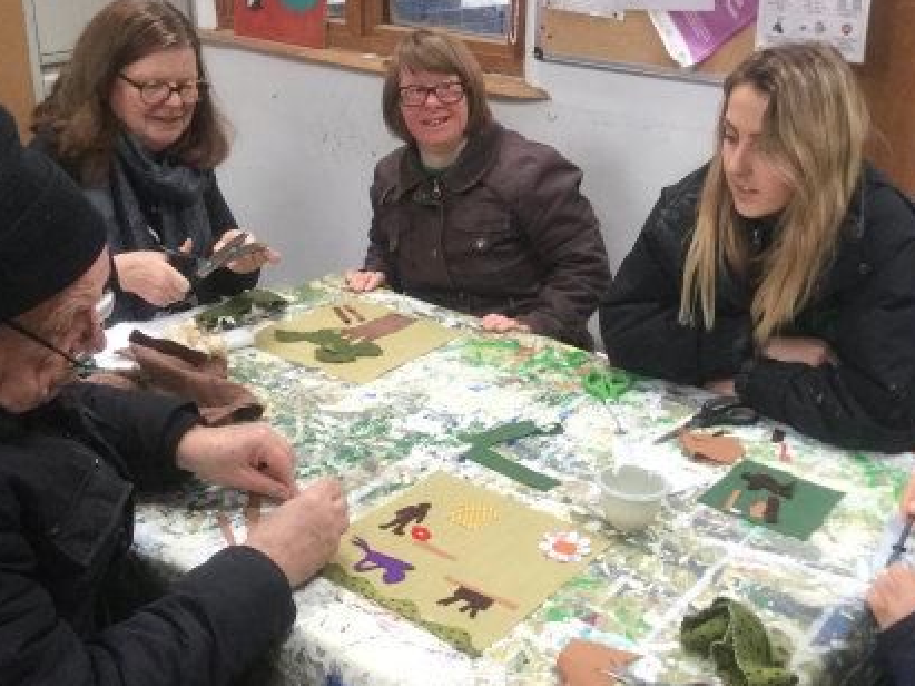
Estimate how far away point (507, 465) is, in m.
1.49
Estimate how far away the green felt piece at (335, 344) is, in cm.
186.3
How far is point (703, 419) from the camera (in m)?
1.62
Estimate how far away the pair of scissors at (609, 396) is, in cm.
171.6
